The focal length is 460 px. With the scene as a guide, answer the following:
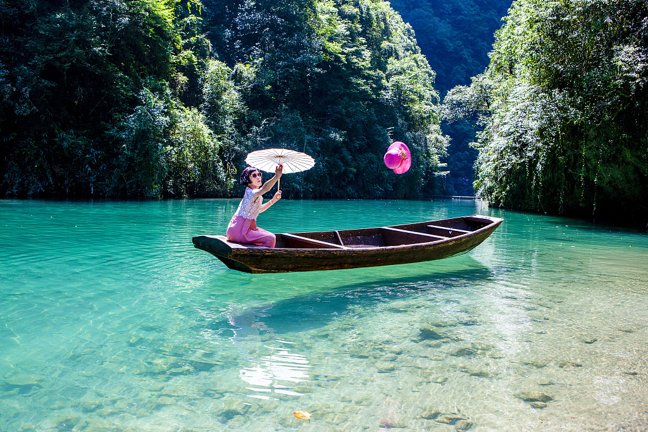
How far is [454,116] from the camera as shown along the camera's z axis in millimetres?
37562

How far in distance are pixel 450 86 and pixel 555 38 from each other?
44983mm

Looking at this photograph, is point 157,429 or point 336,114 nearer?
point 157,429

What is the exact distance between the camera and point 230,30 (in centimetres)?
3331

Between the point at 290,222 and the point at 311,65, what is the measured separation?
1979 centimetres

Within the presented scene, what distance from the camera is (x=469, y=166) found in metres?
51.0

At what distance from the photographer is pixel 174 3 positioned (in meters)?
27.0

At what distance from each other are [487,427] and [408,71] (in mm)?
38220

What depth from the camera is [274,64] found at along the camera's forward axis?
29812 mm

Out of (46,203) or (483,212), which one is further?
(483,212)

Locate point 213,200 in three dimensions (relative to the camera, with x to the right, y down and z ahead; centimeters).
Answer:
(-564, -81, 2364)

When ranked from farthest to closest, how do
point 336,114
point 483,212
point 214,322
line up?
point 336,114, point 483,212, point 214,322

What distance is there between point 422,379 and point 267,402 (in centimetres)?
110

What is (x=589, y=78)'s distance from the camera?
12977mm

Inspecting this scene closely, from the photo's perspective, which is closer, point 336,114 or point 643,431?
point 643,431

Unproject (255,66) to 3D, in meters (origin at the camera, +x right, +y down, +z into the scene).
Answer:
(-4.47, -9.85, 30.39)

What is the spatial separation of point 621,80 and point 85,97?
20757 millimetres

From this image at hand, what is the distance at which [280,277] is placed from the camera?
253 inches

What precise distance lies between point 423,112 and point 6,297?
116ft

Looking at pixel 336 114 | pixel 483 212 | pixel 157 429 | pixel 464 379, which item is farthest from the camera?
pixel 336 114

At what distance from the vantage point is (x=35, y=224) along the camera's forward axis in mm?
10539

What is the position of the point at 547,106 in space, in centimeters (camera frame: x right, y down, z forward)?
(732, -358, 1515)

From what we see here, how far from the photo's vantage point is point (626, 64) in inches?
476
